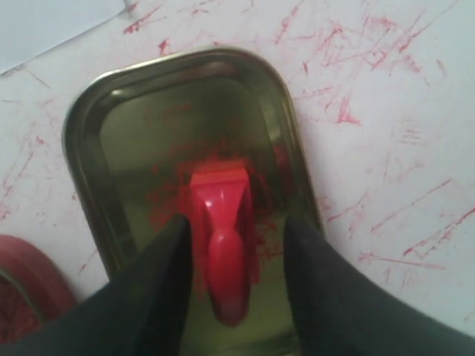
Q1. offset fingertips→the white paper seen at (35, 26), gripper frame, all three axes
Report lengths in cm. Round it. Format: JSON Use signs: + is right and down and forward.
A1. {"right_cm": -7, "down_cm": -7, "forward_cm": 4}

